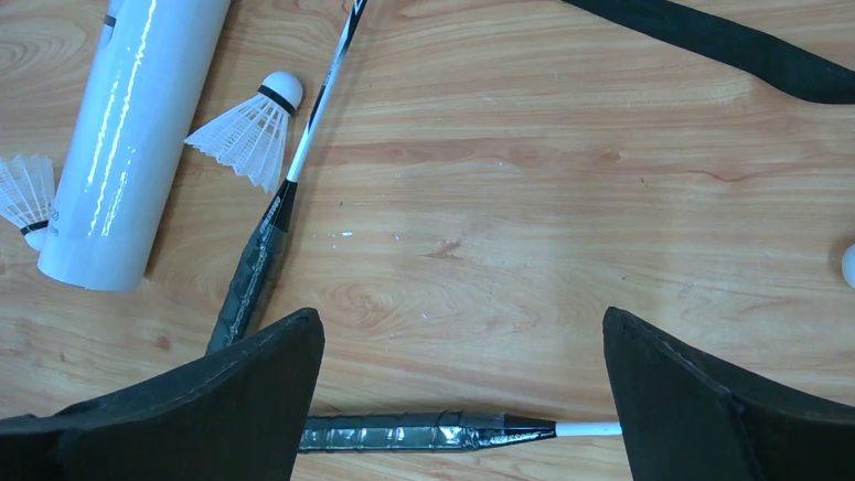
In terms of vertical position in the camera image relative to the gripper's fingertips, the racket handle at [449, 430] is further down.
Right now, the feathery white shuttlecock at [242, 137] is 8.7 inches from the gripper tips.
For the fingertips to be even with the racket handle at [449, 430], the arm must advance 0.8 inches.
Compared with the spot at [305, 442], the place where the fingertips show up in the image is higher.
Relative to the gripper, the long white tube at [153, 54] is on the left.
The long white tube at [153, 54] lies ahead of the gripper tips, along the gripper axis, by 8.8 inches.
